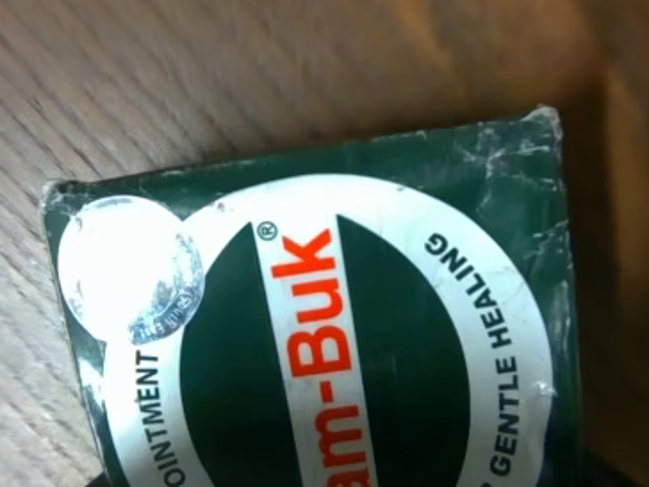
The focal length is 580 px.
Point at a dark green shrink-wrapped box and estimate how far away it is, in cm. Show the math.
Location: (320, 295)
Edge pixels: (93, 422), (574, 348)
Size in the image = sqrt((574 - 93)^2 + (422 - 348)^2) = 487 px
Actual size ≈ 5.9 cm
Depth = focal length * actual size / size in the image = 580 * 5.9 / 487 = 7.0 cm
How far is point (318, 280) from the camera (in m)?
0.068
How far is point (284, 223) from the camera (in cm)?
6.7
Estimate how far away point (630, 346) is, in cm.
9.7
